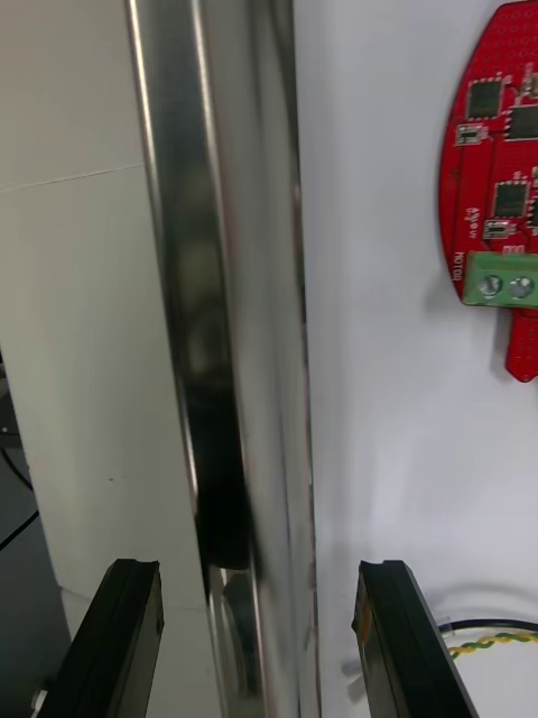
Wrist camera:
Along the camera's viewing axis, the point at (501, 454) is four inches out.
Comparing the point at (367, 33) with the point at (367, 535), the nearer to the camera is the point at (367, 33).
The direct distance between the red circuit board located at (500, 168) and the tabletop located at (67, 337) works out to four inches.
